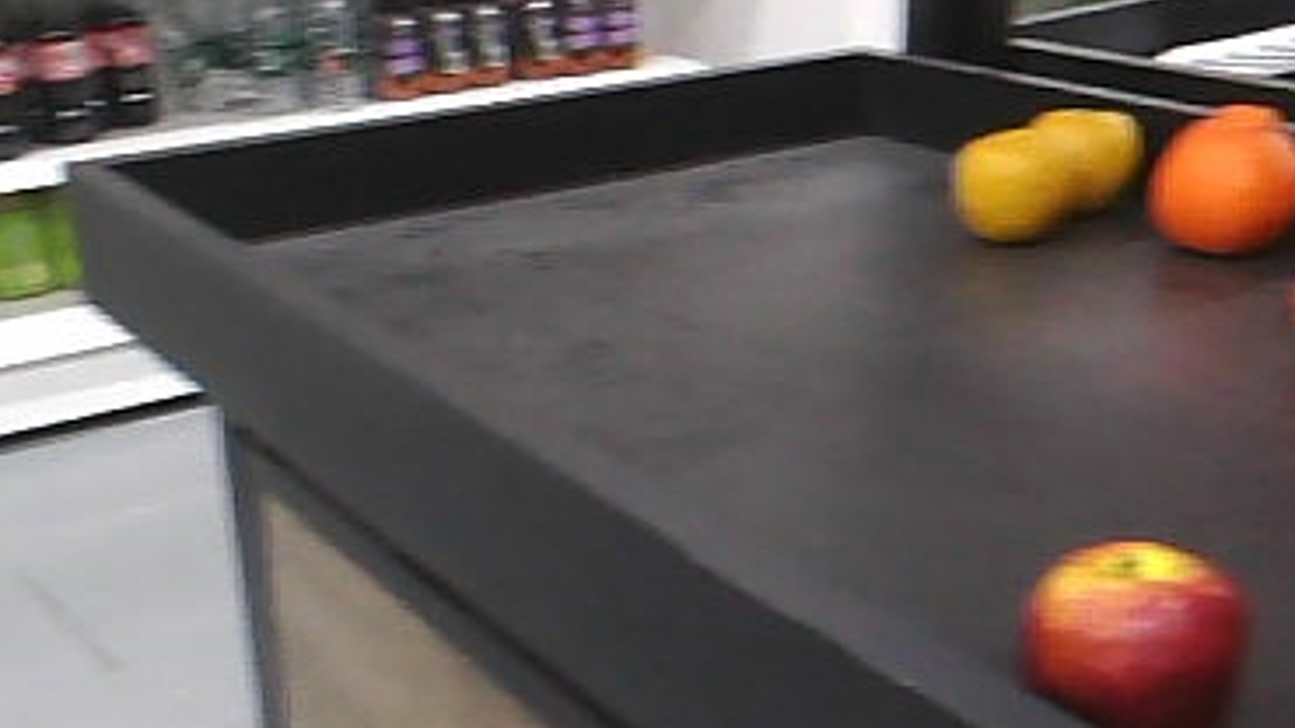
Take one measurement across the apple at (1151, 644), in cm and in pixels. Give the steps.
Physical span ≈ 7.0 cm
Endpoints: (1038, 588), (1232, 685)
Span in pixels = √((1232 - 1038)² + (685 - 588)²) = 217 px
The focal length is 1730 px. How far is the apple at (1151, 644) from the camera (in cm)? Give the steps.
Distance = focal length · physical span / span in pixels = 1730 · 7.0 / 217 = 55.8 cm
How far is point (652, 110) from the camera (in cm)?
145.9
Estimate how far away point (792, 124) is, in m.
1.541
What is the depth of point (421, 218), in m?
1.338
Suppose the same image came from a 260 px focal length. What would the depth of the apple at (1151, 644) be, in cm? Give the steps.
Distance = focal length · physical span / span in pixels = 260 · 7.0 / 217 = 8.4 cm
